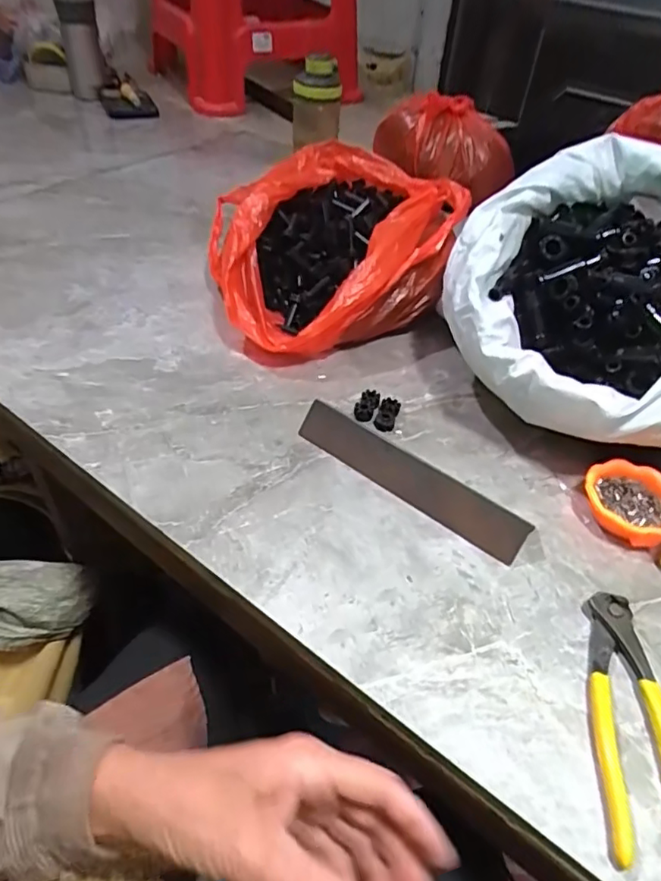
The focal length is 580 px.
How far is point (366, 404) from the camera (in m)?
0.544
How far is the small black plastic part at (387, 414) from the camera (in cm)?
54.2
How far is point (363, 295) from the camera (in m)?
0.589
